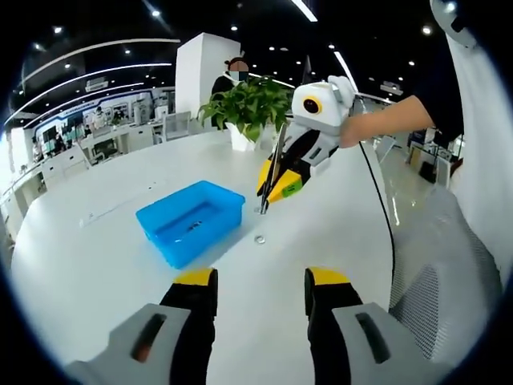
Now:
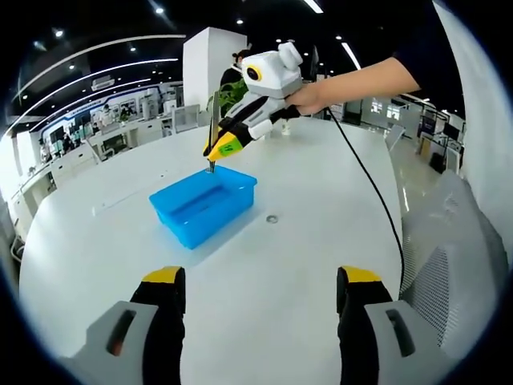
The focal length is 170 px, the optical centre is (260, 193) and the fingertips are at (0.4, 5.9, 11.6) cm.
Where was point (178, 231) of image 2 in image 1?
[164, 250]
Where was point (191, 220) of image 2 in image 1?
[178, 238]
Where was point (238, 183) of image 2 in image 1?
[226, 201]
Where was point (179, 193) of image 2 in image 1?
[166, 210]
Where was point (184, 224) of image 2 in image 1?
[171, 243]
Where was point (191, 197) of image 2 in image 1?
[178, 213]
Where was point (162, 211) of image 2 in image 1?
[148, 228]
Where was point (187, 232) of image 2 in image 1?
[173, 251]
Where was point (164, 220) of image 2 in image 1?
[151, 238]
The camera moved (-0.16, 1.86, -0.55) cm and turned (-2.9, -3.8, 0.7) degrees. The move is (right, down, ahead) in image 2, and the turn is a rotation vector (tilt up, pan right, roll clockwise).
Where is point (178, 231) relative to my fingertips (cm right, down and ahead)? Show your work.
In image 1: (164, 250)
Lens distortion: too large to triangulate
Depth ≈ 20.8 cm
Right of the camera ≈ -11.1 cm
Down from the camera ≈ 5.2 cm
From the fingertips = (right, down, depth) - fingertips = (-11.1, 5.2, 20.8) - (0.4, 5.9, 11.6) = (-11.5, -0.7, 9.2) cm
Between the fingers? no
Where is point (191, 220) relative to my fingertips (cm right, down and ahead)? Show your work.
In image 1: (178, 238)
Lens distortion: too large to triangulate
Depth ≈ 21.0 cm
Right of the camera ≈ -9.0 cm
Down from the camera ≈ 3.5 cm
From the fingertips = (right, down, depth) - fingertips = (-9.0, 3.5, 21.0) - (0.4, 5.9, 11.6) = (-9.4, -2.4, 9.4) cm
Between the fingers? no
